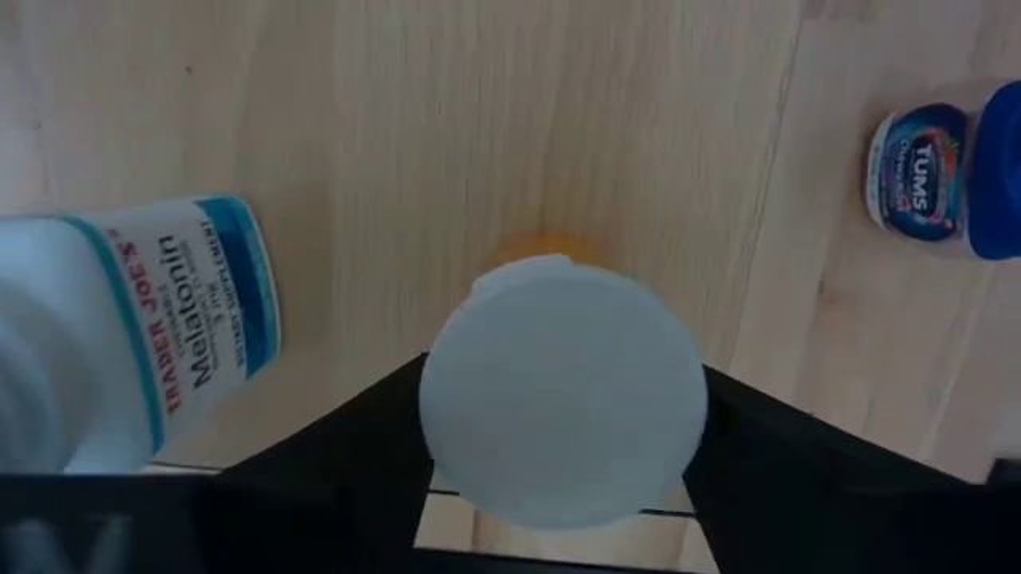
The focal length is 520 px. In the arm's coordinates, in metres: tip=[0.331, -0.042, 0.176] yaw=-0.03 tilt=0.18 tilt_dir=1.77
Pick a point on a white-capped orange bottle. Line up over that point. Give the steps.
White-capped orange bottle: at (560, 391)
Where the gripper would land: (561, 381)
Offset right in the picture ≈ -0.001 m
Offset up in the picture ≈ 0.009 m
Picture right, in the arm's axes = (cos(yaw), sin(yaw)) = (cos(-0.03), sin(-0.03)) = (1.000, -0.030)
Picture up, in the arm's axes = (-sin(yaw), cos(yaw)) = (0.030, 1.000)
Move = offset right * picture right + offset up * picture up = -0.001 * (1.000, -0.030) + 0.009 * (0.030, 1.000) = (-0.001, 0.009) m
Target = tip + move = (0.331, -0.042) + (-0.001, 0.009) = (0.330, -0.033) m
Distance to move = sqrt((-0.001)^2 + 0.009^2) = 0.009 m
Lined up before moving (within 0.02 m)? 0.009 < 0.02, so yes
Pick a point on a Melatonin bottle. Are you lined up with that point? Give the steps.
Melatonin bottle: at (150, 326)
Where the gripper would land: (561, 381)
Offset right in the picture ≈ -0.076 m
Offset up in the picture ≈ 0.015 m
Picture right, in the arm's axes = (cos(yaw), sin(yaw)) = (cos(-0.03), sin(-0.03)) = (1.000, -0.030)
Picture up, in the arm's axes = (-sin(yaw), cos(yaw)) = (0.030, 1.000)
Move = offset right * picture right + offset up * picture up = -0.076 * (1.000, -0.030) + 0.015 * (0.030, 1.000) = (-0.076, 0.017) m
Target = tip + move = (0.331, -0.042) + (-0.076, 0.017) = (0.255, -0.025) m
Distance to move = sqrt((-0.076)^2 + 0.017^2) = 0.078 m
Lined up (within 0.02 m)? 0.078 >= 0.02, so no
